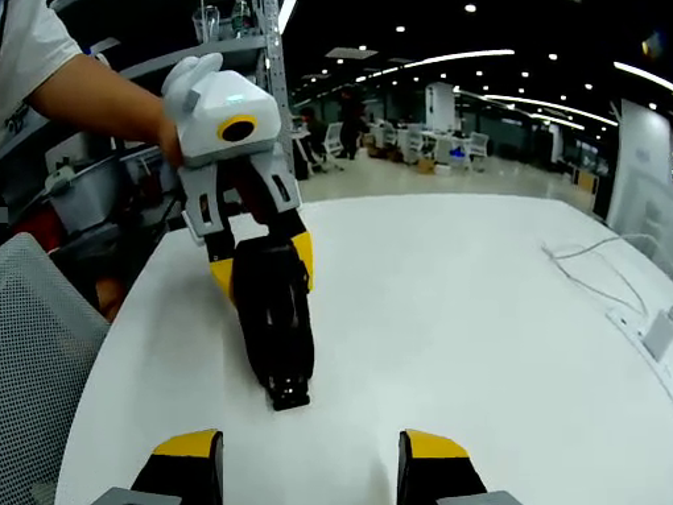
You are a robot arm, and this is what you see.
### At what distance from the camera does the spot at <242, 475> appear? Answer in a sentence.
In this image, the depth of the spot at <242, 475> is roughly 4 in.

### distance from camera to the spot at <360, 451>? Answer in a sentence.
From where the picture was taken, the spot at <360, 451> is about 5 in away.

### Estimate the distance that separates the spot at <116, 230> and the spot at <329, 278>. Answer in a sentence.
The estimated distance from the spot at <329, 278> to the spot at <116, 230> is 44 in.

